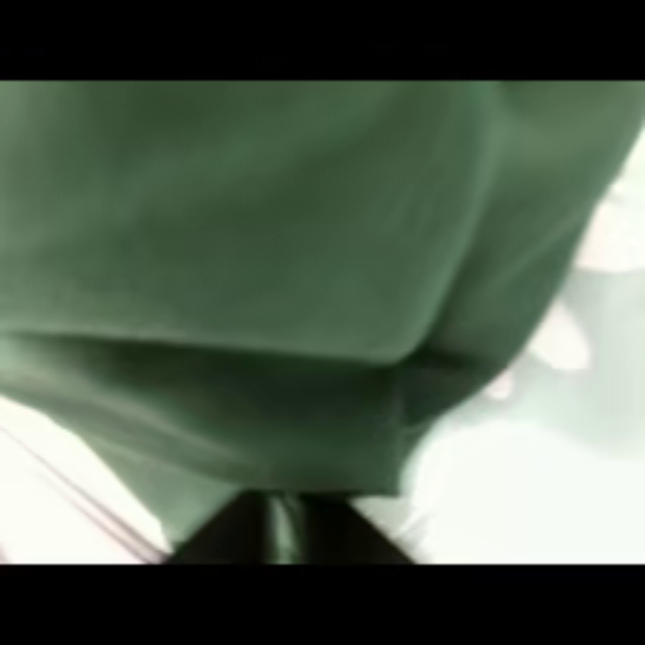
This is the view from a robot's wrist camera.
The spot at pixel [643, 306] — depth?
126 mm

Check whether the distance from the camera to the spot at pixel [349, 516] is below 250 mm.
yep

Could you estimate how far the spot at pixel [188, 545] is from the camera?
138 mm

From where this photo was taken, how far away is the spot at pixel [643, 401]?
133 mm

